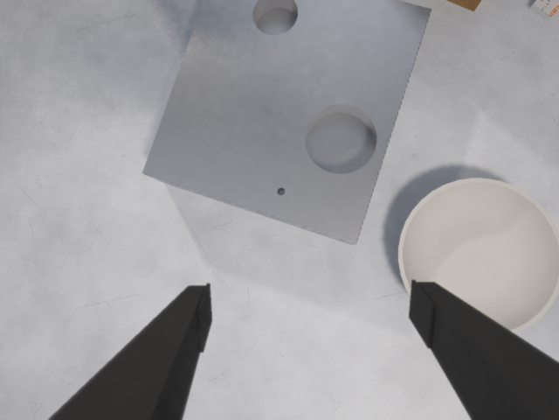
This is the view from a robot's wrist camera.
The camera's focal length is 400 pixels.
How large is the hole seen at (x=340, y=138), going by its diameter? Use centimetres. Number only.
4.9
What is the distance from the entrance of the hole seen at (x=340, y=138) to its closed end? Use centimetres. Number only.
1.7
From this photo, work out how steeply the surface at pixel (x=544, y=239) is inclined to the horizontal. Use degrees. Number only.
56
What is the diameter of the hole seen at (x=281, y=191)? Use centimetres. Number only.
0.5
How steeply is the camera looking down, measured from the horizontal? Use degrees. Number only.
82
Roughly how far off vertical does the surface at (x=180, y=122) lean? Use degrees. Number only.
90
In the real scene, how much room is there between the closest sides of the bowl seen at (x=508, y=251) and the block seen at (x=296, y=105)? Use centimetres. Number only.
2.9
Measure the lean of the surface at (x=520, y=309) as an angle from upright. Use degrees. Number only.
37
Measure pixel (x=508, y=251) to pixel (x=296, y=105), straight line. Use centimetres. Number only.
18.9
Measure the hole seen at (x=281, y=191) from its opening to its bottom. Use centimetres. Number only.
1.0
